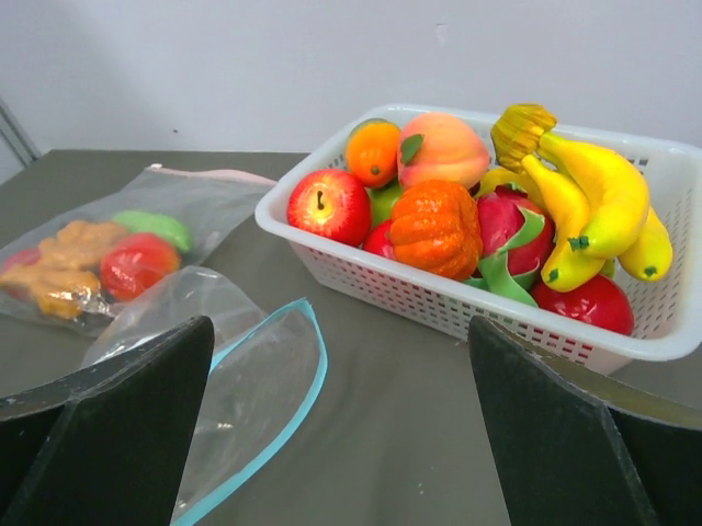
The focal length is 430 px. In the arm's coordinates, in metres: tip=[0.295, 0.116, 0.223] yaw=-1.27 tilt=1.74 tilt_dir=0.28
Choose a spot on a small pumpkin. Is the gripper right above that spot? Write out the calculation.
Small pumpkin: at (437, 228)
Where the gripper would land: below the image
Error right in the image ≈ 0.057 m
Error up in the image ≈ 0.146 m
Image right, in the arm's axes = (cos(yaw), sin(yaw)) = (cos(-1.27), sin(-1.27)) = (0.296, -0.955)
Image up, in the arm's axes = (-sin(yaw), cos(yaw)) = (0.955, 0.296)
Move = error right × image right + error up × image up = 0.057 × (0.296, -0.955) + 0.146 × (0.955, 0.296) = (0.156, -0.011) m
New position = tip + move = (0.295, 0.116) + (0.156, -0.011) = (0.451, 0.105) m
Distance to move = √(0.156² + (-0.011)²) = 0.156 m
Lined up (within 0.02 m)? 0.156 ≥ 0.02, so no
